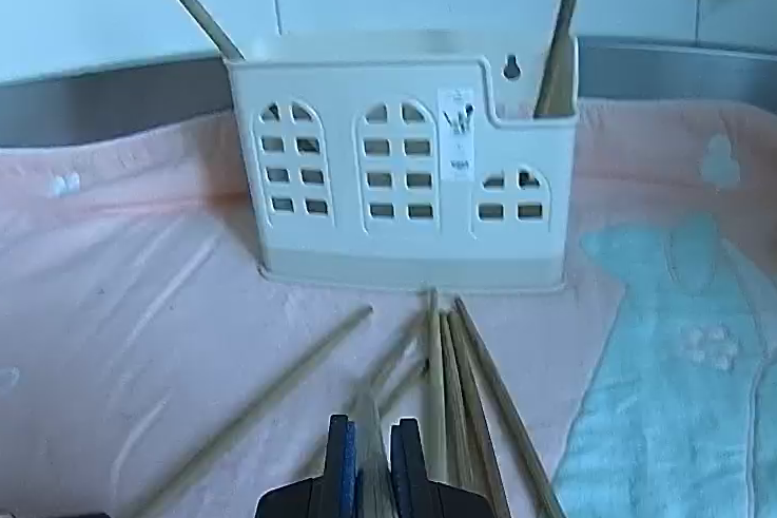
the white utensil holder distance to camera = 345 millimetres
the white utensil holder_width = 186 millimetres
